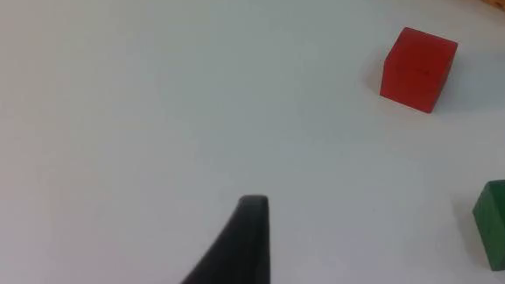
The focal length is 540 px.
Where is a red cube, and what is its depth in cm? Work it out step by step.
Position in the image: (418, 60)
Endpoints: (404, 103), (427, 34)
Size in the image = √((427 − 404)² + (103 − 34)²) = 73 px
Actual size ≈ 6.5 cm
Depth = focal length × actual size / size in the image = 540 × 6.5 / 73 = 48.1 cm
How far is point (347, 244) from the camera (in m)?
0.412
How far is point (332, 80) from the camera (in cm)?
51.8
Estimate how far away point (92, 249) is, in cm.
41.8
